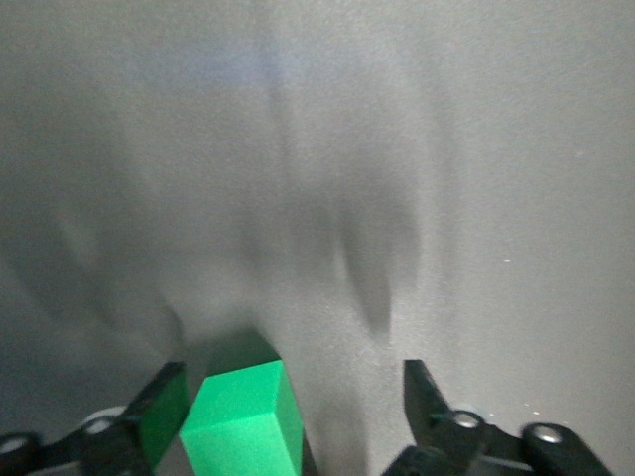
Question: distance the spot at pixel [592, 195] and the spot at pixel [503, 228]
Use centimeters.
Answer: approximately 3.9 cm

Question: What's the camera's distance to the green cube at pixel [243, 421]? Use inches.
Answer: approximately 5.0 in

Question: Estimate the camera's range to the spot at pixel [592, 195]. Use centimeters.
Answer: approximately 15.6 cm

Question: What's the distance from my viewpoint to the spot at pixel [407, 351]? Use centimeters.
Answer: approximately 16.9 cm

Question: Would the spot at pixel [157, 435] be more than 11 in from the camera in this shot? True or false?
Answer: false

